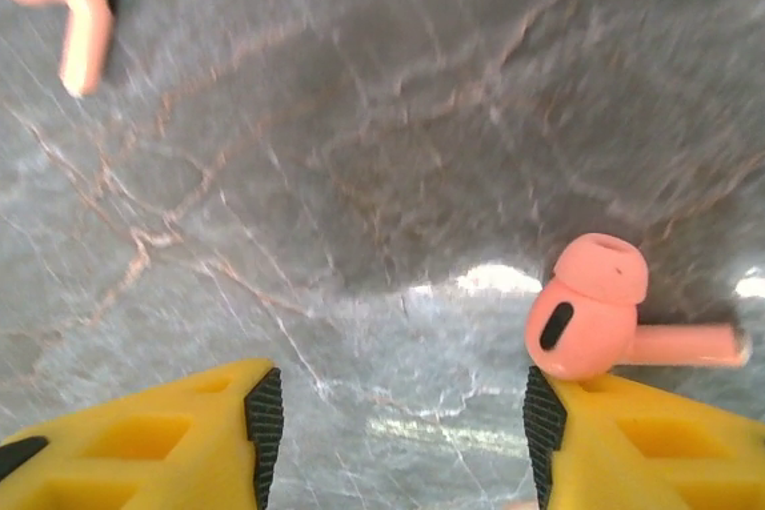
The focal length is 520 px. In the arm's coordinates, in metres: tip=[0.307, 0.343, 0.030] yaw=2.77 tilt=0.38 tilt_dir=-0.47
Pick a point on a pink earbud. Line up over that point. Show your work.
Pink earbud: pixel (585, 312)
Where the gripper would land: (424, 342)
Offset right in the image ≈ 0.028 m
Offset up in the image ≈ 0.021 m
Image right, in the arm's axes = (cos(yaw), sin(yaw)) = (cos(2.77), sin(2.77)) = (-0.932, 0.363)
Image up, in the arm's axes = (-sin(yaw), cos(yaw)) = (-0.363, -0.932)
Move = offset right * image right + offset up * image up = 0.028 * (-0.932, 0.363) + 0.021 * (-0.363, -0.932) = (-0.034, -0.009) m
Target = tip + move = (0.307, 0.343) + (-0.034, -0.009) = (0.273, 0.334) m
Length of the move = sqrt((-0.034)^2 + (-0.009)^2) = 0.035 m
Already lined up (within 0.02 m)? 0.035 >= 0.02, so no
